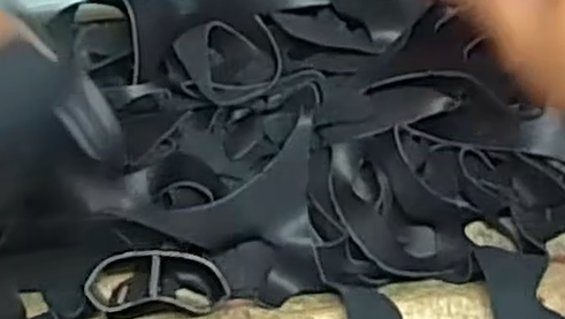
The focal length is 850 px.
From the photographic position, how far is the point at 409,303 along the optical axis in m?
0.48

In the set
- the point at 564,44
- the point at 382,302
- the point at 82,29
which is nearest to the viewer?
the point at 564,44

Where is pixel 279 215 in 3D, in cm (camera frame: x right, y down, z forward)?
(-0.2, 3.3, 49.3)

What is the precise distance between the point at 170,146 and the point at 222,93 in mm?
45

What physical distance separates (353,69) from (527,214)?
0.14 m

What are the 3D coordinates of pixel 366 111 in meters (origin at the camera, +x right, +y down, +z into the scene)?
(0.050, -0.029, 0.508)

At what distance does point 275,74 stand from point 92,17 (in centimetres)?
12.0

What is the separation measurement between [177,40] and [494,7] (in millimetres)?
208

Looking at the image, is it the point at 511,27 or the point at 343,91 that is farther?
the point at 343,91

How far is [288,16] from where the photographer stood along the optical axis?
1.739ft

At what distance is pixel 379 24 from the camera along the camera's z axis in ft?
1.71

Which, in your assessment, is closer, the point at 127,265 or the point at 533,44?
the point at 533,44

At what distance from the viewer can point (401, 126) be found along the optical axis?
19.82 inches

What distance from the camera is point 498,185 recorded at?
0.51 metres

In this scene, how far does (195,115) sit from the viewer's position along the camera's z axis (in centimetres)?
52.3

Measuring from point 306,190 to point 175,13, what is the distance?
135 millimetres

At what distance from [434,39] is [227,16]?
0.418 ft

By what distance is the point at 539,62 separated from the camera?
1.247 ft

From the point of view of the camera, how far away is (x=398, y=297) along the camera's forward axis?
49.1 cm

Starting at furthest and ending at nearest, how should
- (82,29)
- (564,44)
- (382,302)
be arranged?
(82,29) > (382,302) > (564,44)

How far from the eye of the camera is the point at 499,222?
1.687ft

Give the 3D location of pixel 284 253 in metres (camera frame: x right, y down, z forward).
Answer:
(0.001, 0.055, 0.499)
